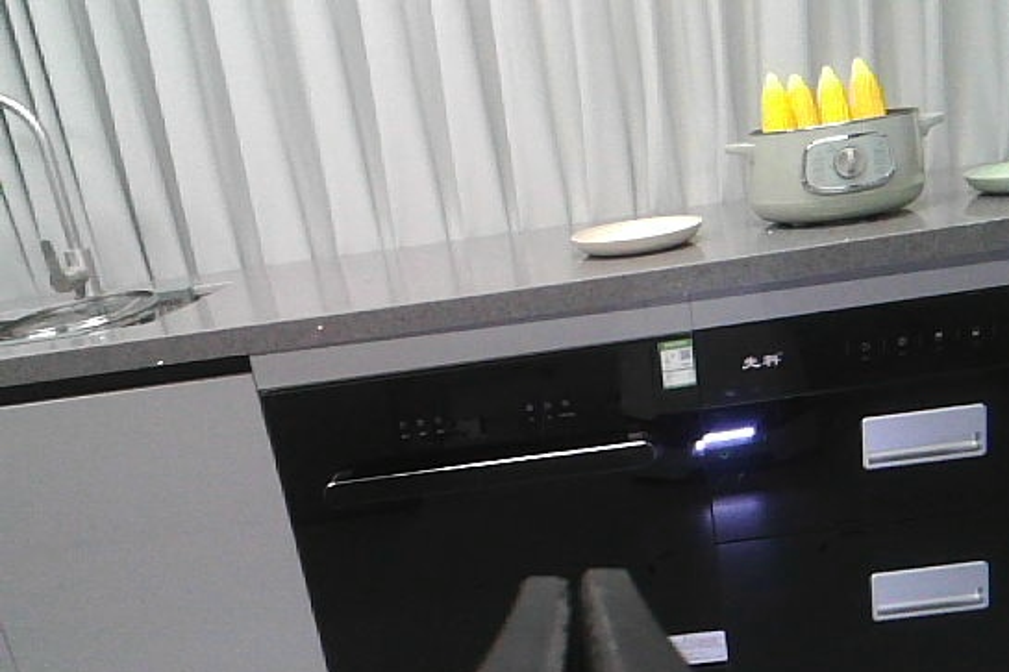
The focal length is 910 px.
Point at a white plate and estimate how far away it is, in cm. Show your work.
Position in the image: (611, 241)
Endpoints: (577, 246), (698, 226)
Span in pixels = √((698 − 577)² + (246 − 226)²) = 123 px
Physical span ≈ 17.2 cm
Depth = focal length × physical span / span in pixels = 910 × 17.2 / 123 = 127.3 cm
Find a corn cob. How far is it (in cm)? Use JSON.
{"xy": [865, 97], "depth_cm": 134.2}
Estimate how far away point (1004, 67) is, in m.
1.66
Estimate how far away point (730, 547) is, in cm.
129.5
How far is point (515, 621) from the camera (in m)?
0.10
